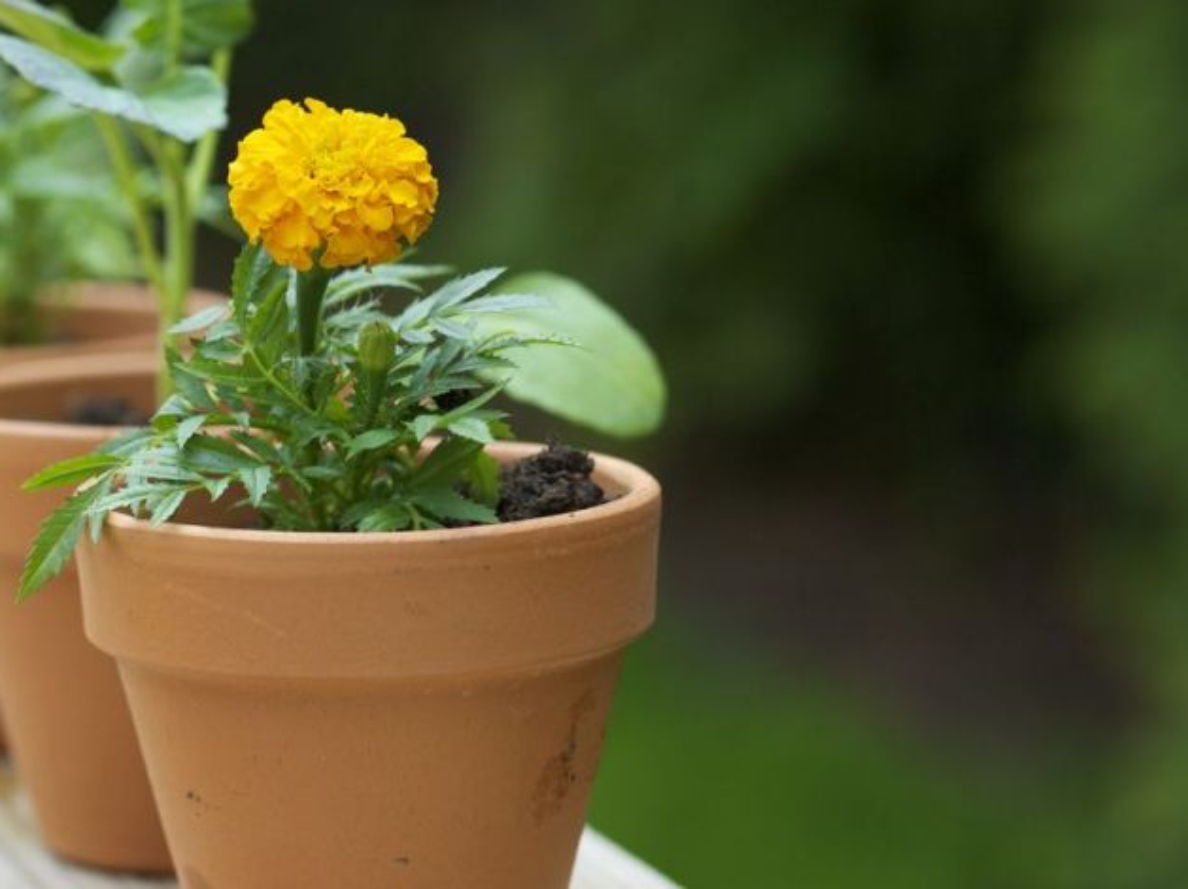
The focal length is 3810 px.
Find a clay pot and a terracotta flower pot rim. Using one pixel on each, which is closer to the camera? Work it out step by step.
Clay pot: pixel (40, 629), depth ≈ 81.3 cm
Terracotta flower pot rim: pixel (410, 544), depth ≈ 69.8 cm
Compare the depths: 69.8 < 81.3
Closer: terracotta flower pot rim
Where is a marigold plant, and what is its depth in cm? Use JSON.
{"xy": [318, 361], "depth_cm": 72.3}
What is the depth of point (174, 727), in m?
0.729
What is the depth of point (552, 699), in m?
0.721
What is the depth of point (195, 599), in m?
0.713
